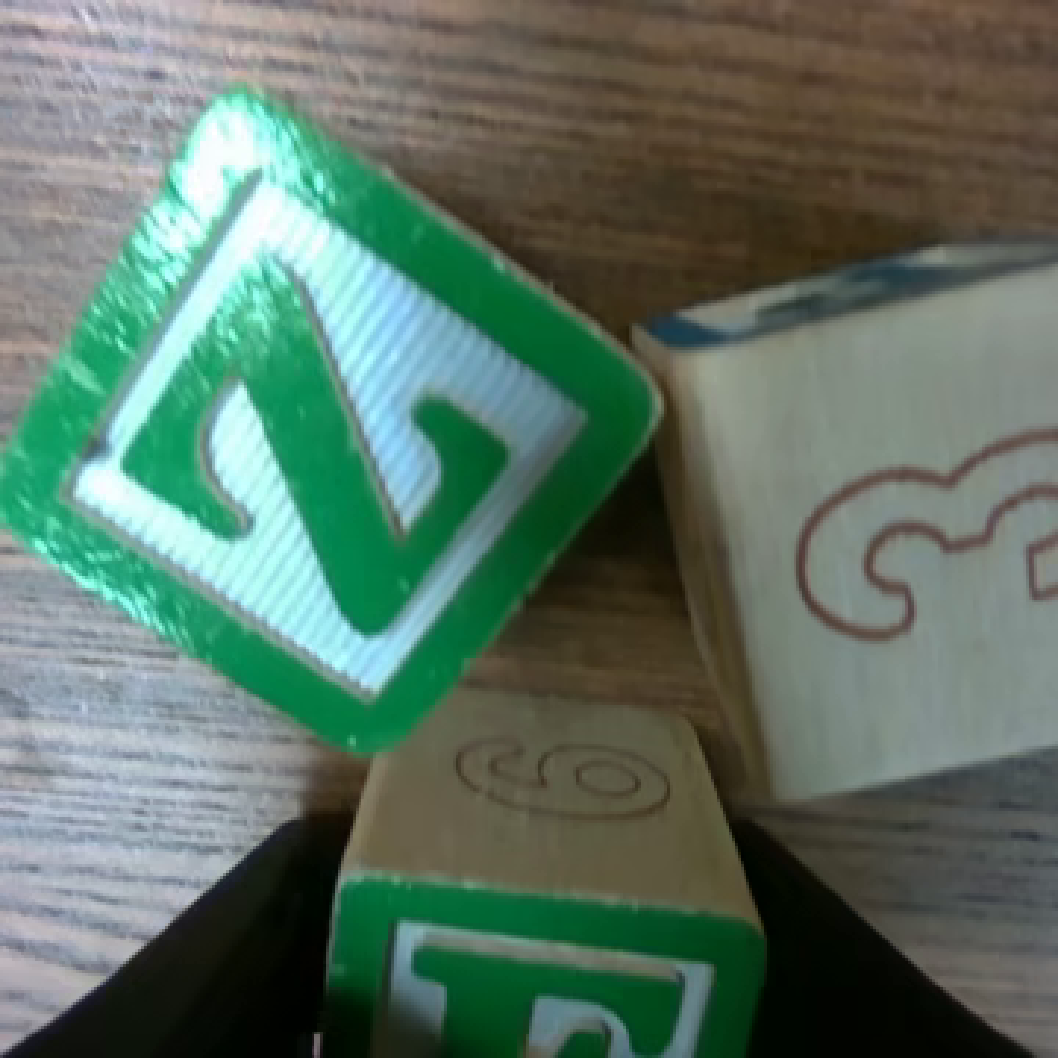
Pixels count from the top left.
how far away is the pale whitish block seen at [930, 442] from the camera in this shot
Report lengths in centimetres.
about 5.5 centimetres
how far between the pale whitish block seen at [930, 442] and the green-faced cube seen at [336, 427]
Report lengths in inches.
about 1.3 inches
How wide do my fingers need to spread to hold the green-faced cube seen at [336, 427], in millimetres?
about 29 millimetres
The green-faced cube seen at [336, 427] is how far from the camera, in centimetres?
about 5.4 centimetres
